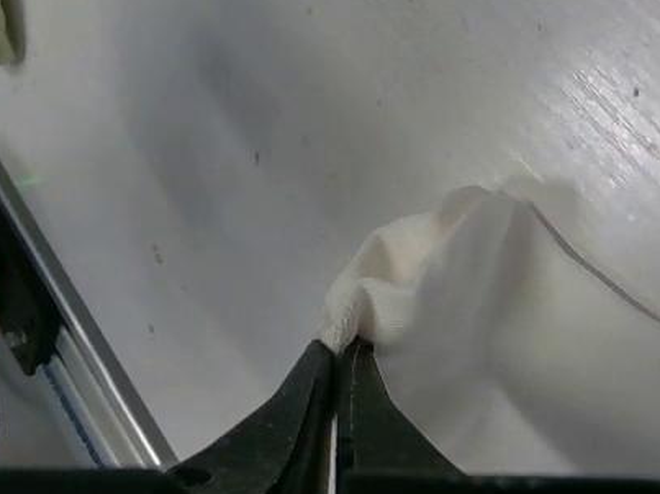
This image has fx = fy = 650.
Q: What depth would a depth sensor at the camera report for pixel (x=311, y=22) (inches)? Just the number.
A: 7.2
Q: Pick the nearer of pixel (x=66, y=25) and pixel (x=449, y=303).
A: pixel (x=449, y=303)
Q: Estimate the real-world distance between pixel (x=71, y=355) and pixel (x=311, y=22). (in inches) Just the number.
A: 10.3
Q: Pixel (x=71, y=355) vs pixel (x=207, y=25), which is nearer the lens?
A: pixel (x=207, y=25)
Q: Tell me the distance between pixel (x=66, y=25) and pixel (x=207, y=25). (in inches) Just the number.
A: 4.0
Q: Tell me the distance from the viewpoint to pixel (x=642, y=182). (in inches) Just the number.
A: 5.0
